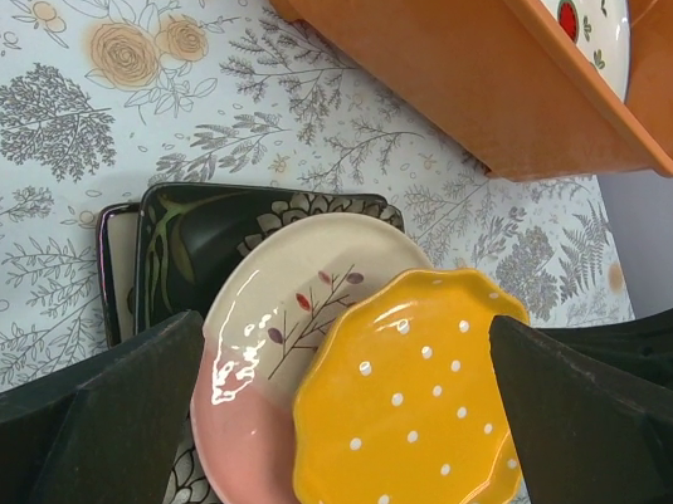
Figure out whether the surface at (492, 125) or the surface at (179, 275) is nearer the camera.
surface at (179, 275)
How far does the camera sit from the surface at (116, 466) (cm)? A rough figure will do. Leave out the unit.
10
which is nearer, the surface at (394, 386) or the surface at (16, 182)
surface at (16, 182)
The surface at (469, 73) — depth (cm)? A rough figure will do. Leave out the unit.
33
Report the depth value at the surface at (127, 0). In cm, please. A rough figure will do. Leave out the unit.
30
